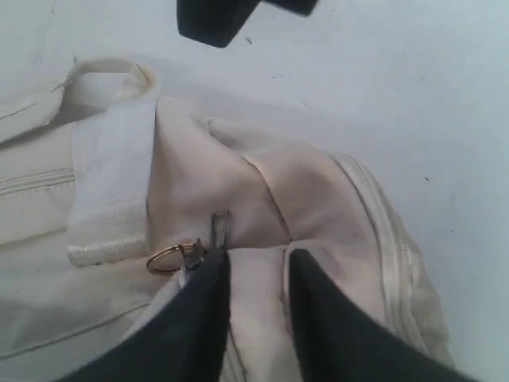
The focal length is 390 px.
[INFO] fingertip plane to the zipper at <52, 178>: 6.0 inches
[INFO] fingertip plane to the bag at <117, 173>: 4.9 inches
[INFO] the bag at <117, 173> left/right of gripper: left
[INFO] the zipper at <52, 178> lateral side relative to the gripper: left
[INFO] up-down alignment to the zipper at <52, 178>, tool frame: 1.1 inches down
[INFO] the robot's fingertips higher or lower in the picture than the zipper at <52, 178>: lower
